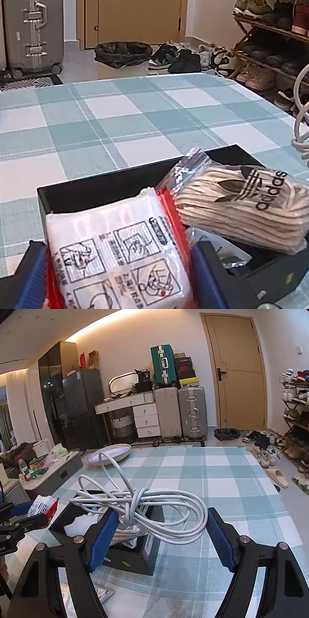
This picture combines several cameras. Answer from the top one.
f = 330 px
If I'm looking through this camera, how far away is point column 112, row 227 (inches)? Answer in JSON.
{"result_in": 4.5}
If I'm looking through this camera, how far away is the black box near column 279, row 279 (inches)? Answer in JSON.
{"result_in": 7.9}
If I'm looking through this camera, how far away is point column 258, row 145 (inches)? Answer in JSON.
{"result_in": 17.8}
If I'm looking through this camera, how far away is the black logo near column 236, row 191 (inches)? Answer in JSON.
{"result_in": 8.4}
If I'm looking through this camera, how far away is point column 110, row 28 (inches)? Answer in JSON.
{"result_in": 96.4}
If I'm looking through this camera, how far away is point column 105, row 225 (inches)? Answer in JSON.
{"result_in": 4.5}
